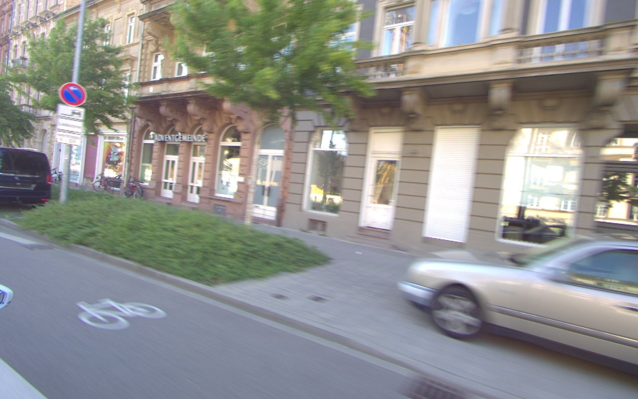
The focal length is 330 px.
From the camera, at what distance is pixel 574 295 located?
11.2 ft

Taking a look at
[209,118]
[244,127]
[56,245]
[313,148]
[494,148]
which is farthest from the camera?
[209,118]

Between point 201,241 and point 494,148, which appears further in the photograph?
point 494,148

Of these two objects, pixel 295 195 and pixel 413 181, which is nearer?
pixel 413 181

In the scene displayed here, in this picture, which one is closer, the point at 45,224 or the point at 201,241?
the point at 201,241

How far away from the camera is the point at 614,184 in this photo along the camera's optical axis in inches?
688

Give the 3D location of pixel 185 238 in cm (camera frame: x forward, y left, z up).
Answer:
(609, 250, -54)

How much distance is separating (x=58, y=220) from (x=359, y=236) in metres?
8.14

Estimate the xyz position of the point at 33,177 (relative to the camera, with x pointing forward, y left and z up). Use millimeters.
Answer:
(10225, 8939, 926)

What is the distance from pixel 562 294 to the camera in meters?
3.47

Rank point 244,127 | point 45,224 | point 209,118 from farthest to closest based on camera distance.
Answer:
point 209,118, point 244,127, point 45,224

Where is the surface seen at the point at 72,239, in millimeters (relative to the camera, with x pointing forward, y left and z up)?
(6504, 4907, -587)

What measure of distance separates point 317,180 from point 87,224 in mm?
8555

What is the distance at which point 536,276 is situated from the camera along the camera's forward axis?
11.8ft

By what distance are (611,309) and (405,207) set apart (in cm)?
724

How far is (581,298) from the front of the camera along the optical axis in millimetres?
3384

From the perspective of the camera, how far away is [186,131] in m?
16.4

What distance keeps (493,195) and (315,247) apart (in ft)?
16.8

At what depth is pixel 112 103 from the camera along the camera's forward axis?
42.8 ft

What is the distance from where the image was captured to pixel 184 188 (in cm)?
1655

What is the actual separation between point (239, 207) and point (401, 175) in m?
7.29

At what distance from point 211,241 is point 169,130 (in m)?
14.1

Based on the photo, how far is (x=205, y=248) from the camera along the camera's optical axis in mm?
5821
